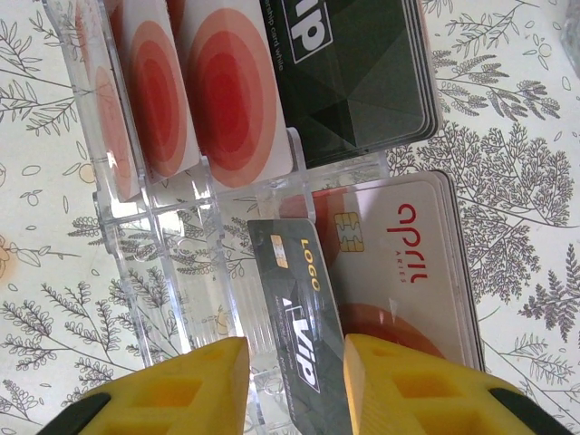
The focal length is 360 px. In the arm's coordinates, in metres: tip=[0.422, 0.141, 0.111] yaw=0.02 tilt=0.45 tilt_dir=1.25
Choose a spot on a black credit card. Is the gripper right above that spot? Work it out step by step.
Black credit card: pixel (299, 294)
Spot straight below the gripper: (284, 323)
Offset right in the image ≈ 0.004 m
Offset up in the image ≈ 0.011 m
Image right, in the arm's axes = (cos(yaw), sin(yaw)) = (cos(0.02), sin(0.02)) = (1.000, 0.020)
Image up, in the arm's axes = (-sin(yaw), cos(yaw)) = (-0.020, 1.000)
Move = offset right · image right + offset up · image up = 0.004 · (1.000, 0.020) + 0.011 · (-0.020, 1.000) = (0.004, 0.011) m
New position = tip + move = (0.422, 0.141) + (0.004, 0.011) = (0.426, 0.152) m
Distance to move = √(0.004² + 0.011²) = 0.012 m
Lined up (within 0.02 m)? 0.012 < 0.02, so yes
